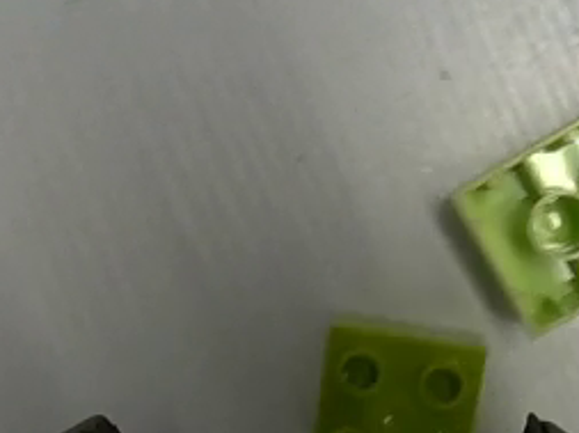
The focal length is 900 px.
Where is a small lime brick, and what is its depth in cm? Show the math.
Pixel: (399, 386)
Edge pixels: (320, 396), (474, 420)
Span in the image = √((474 − 320)² + (420 − 396)²) = 156 px
True span ≈ 3.0 cm
Distance = focal length × true span / span in the image = 900 × 3.0 / 156 = 17.3 cm
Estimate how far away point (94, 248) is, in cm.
19.6
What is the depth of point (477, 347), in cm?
17.5
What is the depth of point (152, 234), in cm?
19.4
